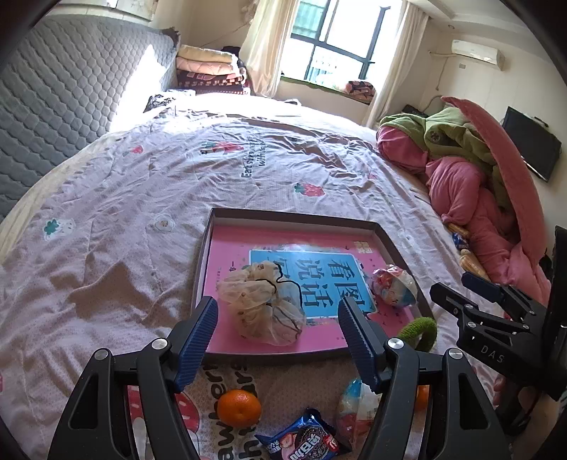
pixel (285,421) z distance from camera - 157 millimetres
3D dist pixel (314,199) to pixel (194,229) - 260 millimetres
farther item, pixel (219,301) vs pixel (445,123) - Pixel (445,123)
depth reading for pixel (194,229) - 320 millimetres
